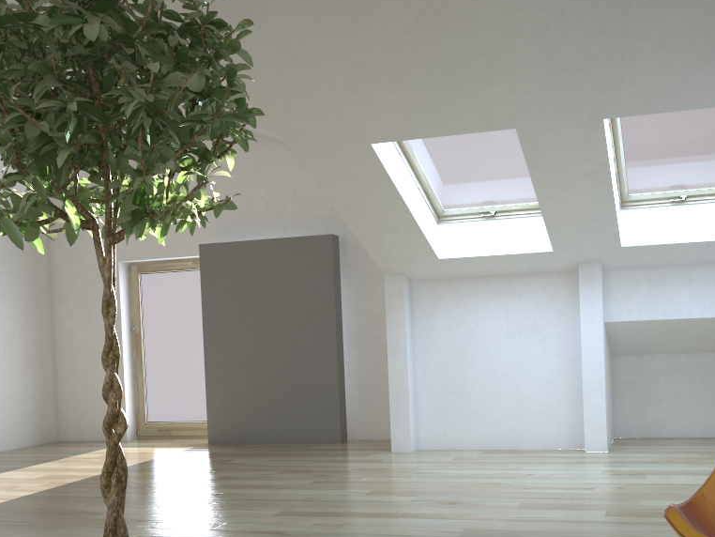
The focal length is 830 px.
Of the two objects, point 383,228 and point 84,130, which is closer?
point 84,130

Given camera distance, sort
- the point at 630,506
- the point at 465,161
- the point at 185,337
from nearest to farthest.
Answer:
the point at 630,506
the point at 465,161
the point at 185,337

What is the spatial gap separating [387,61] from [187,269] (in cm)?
558

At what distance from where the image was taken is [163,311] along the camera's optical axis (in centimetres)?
1034

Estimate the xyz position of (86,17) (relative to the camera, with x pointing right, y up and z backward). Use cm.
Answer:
(-50, 46, -166)

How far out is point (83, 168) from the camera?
1.83 metres

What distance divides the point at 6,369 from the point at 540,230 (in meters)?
6.35

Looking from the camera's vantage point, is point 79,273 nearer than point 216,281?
No

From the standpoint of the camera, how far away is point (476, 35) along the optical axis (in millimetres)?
4973

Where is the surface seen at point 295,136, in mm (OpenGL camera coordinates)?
(-433, 926, -6134)

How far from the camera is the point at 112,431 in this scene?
1969mm

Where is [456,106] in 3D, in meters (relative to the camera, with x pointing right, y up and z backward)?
(0.66, 1.06, -5.60)

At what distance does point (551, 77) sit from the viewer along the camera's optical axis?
5.22 m

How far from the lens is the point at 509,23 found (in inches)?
191

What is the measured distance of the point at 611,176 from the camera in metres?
6.11

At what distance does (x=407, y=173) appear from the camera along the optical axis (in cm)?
691

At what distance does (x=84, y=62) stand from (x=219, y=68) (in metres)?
0.34

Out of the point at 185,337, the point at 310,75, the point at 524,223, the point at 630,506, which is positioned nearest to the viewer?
the point at 630,506

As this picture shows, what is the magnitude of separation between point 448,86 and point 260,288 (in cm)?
444

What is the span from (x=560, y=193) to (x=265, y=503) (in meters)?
3.19

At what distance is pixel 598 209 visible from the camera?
6563 millimetres

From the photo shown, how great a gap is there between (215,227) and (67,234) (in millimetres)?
7874

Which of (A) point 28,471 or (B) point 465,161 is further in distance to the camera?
(A) point 28,471
